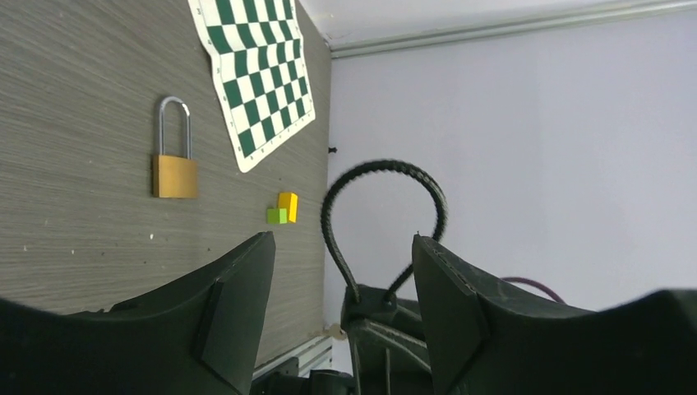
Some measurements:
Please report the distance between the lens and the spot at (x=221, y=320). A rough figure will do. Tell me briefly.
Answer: Close to 9 cm.
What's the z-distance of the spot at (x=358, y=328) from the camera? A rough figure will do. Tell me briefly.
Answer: It's roughly 22 cm from the lens.
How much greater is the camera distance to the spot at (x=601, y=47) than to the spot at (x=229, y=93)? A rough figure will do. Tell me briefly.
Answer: 30 cm, approximately.
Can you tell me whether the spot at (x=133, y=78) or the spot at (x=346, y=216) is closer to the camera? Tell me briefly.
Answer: The spot at (x=133, y=78) is closer.
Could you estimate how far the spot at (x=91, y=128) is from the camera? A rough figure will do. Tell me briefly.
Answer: The depth is 31 cm.
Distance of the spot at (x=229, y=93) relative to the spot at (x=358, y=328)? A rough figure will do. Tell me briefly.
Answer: Roughly 41 cm in a straight line.
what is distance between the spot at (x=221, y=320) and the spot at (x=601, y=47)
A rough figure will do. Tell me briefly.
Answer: About 102 cm.
